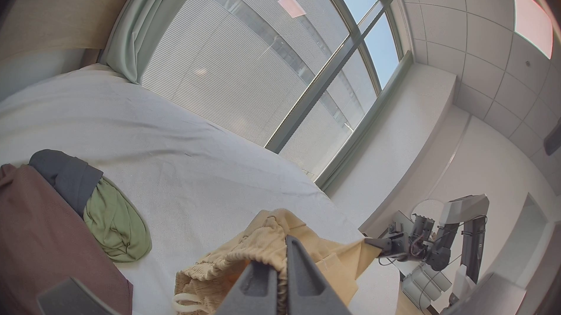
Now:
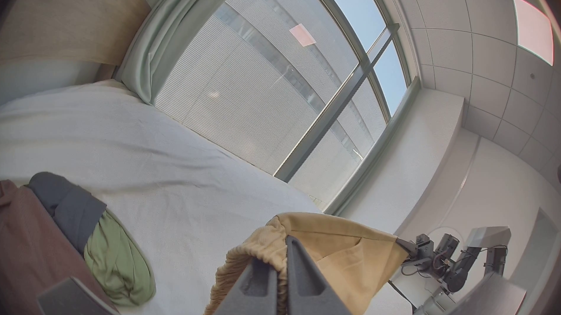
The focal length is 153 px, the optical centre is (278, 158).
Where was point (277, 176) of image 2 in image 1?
[267, 147]
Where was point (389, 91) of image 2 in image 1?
[380, 64]
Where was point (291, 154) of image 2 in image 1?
[281, 126]
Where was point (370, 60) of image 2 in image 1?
[361, 31]
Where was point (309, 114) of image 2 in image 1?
[299, 87]
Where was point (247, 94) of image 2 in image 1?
[235, 67]
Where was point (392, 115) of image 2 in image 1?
[383, 87]
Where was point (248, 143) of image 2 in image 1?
[238, 116]
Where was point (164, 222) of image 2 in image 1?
[158, 186]
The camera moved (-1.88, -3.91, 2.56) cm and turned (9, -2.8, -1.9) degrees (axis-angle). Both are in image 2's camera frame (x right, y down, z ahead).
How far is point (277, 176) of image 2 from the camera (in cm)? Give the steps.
In image 1: (267, 147)
Lens distortion: small
Without the rotation = (267, 147) rotated by (-9, 2.8, 1.9) degrees = (274, 171)
Shift in y = 171 - 176 = -5 px, too small to triangulate
Depth: about 158.0 cm
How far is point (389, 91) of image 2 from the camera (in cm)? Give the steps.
In image 1: (380, 64)
Lens distortion: too large to triangulate
Depth: about 178.2 cm
